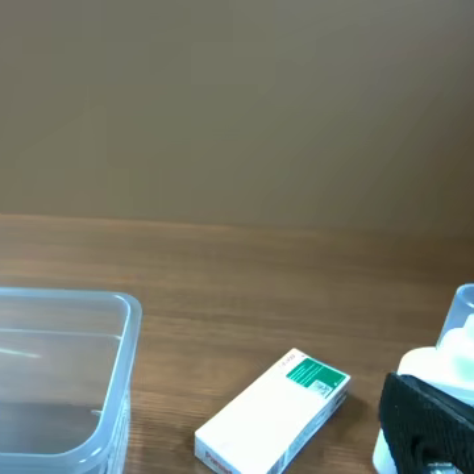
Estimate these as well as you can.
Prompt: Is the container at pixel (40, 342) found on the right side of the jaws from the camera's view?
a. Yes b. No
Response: b.

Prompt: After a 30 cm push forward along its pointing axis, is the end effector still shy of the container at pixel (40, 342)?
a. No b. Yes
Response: a.

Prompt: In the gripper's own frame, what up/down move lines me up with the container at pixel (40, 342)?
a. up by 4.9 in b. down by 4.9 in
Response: b.

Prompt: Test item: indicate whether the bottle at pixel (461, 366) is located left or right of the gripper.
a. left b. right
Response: b.

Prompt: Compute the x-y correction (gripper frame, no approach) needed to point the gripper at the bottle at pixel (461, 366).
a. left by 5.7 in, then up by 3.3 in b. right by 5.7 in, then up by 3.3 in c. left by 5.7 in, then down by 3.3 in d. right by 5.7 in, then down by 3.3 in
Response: d.

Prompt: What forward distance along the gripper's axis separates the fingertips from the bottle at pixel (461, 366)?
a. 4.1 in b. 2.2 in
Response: a.

